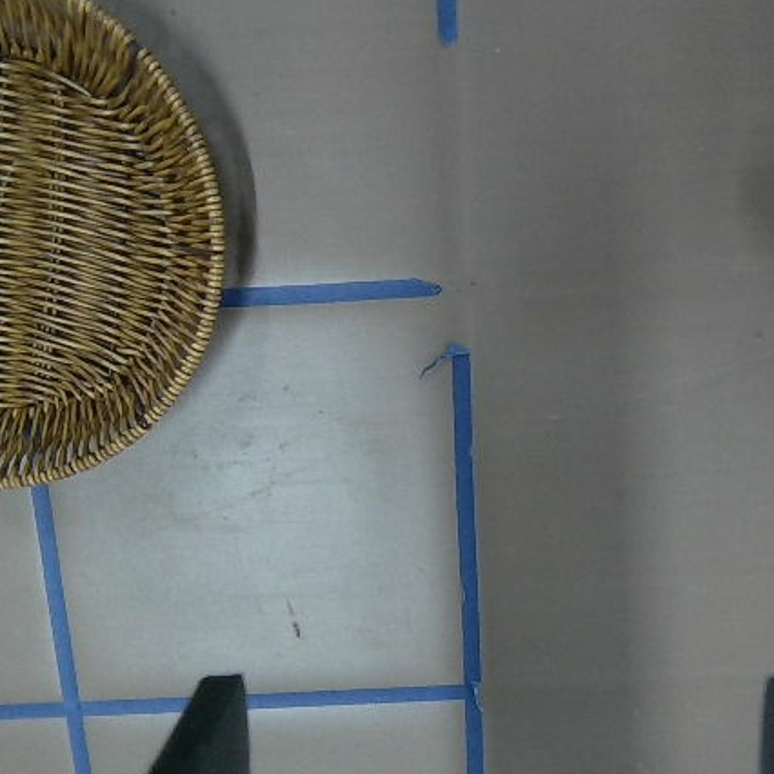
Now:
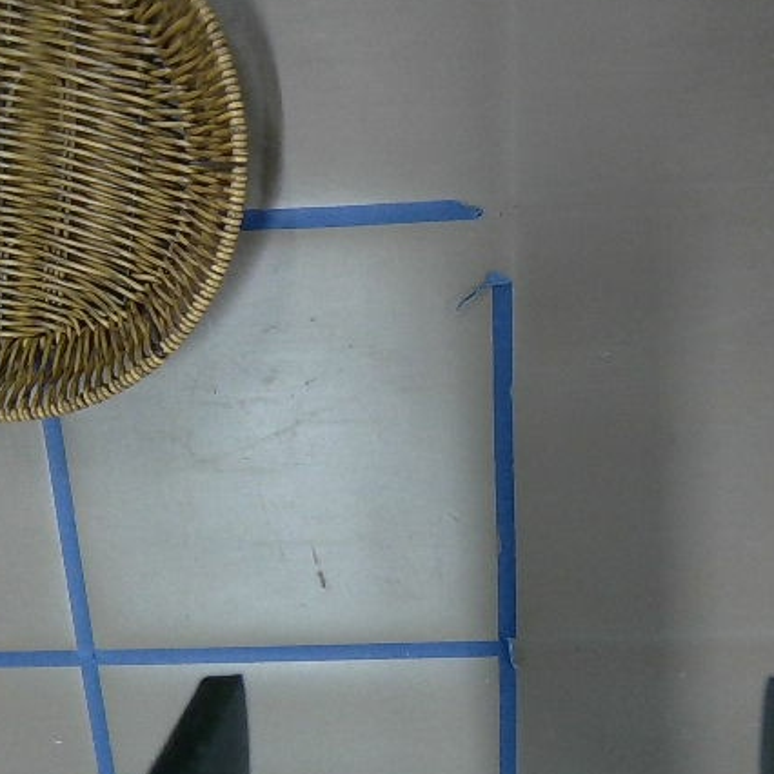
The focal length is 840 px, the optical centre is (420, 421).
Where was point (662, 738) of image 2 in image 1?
[619, 773]
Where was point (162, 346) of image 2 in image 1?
[146, 417]
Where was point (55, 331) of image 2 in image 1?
[43, 402]
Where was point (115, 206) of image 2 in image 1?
[101, 286]
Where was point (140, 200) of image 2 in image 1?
[124, 281]
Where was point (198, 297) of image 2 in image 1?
[180, 372]
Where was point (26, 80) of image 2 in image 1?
[18, 173]
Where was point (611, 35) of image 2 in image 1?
[555, 131]
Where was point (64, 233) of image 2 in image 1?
[52, 311]
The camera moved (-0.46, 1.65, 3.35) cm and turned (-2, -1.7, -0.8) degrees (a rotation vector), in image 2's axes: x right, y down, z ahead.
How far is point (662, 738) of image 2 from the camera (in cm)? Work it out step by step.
Match in image 1: (619, 773)
Lens distortion: small
Without the rotation = (619, 773) rotated by (2, 1.7, 0.8) degrees = (638, 744)
Parallax in x = 638 - 662 = -24 px
Pixels from centre = 638 - 420 = 218 px
Depth = (focal length × move right - pixels from centre × move ahead) / parallax = (840 × (-0.46) - 218 × 3.35) / (-24) = (-386.4 - 730.3) / (-24) = -1116.7 / (-24) = 46.5 cm
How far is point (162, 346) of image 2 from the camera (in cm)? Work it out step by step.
Match in image 1: (146, 417)
Lens distortion: small
Without the rotation = (146, 417) rotated by (2, 1.7, 0.8) degrees = (173, 384)
Parallax in y = 384 - 346 = 38 px
Pixels from centre = 384 - 421 = -37 px
Depth = (focal length × move down - pixels from centre × move ahead) / parallax = (840 × 1.65 - (-37) × 3.35) / 38 = (1386 - (-123.95)) / 38 = 1509.95 / 38 = 39.7 cm
